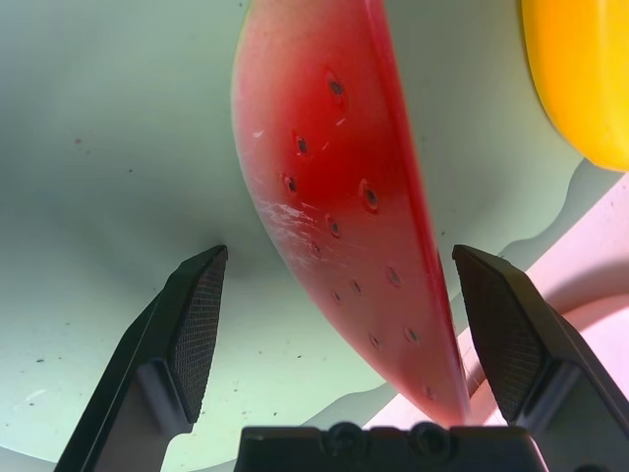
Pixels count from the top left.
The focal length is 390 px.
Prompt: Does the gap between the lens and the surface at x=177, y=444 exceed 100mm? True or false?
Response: True

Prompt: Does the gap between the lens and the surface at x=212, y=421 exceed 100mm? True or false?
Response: True

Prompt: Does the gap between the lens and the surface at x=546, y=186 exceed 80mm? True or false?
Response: True

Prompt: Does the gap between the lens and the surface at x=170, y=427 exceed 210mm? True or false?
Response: False

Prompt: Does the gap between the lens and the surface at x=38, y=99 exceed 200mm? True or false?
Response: False

